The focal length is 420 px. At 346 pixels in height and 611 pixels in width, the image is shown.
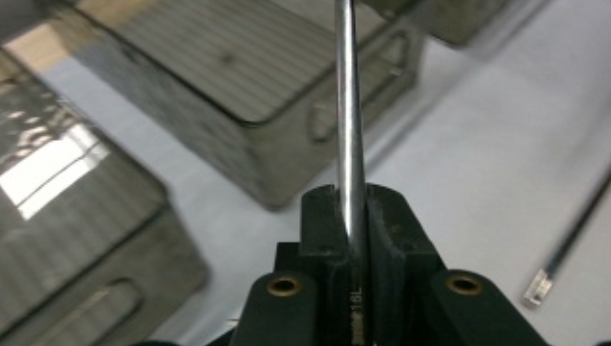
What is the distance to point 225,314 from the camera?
211mm

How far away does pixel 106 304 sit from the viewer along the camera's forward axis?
16.6 centimetres

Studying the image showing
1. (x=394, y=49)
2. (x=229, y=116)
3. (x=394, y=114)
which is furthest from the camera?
(x=394, y=114)

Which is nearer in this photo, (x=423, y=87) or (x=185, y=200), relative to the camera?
(x=185, y=200)

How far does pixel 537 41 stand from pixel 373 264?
305 mm

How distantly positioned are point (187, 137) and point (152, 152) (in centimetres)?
3.4

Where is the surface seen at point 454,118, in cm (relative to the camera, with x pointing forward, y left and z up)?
(27.7, -9.9, 3.6)

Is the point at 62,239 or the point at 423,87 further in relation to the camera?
the point at 423,87

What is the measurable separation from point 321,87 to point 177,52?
182mm

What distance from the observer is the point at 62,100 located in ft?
0.692

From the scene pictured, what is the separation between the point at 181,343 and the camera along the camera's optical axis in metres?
0.204

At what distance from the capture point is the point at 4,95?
322 mm

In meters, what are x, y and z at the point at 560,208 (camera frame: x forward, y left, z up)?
(0.232, -0.145, -0.020)

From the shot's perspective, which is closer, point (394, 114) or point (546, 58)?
point (394, 114)

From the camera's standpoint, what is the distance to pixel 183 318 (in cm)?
21.1

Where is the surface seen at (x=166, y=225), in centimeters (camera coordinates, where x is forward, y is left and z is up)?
(16.8, 5.6, -2.1)

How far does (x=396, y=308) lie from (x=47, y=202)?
0.255 m

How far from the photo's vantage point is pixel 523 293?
206mm

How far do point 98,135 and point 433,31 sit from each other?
0.248m

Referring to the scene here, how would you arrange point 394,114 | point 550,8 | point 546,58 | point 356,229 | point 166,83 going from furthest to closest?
point 550,8, point 546,58, point 394,114, point 166,83, point 356,229

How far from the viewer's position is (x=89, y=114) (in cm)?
30.4

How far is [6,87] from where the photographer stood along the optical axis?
32.6 cm

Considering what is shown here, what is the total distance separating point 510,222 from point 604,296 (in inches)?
2.23
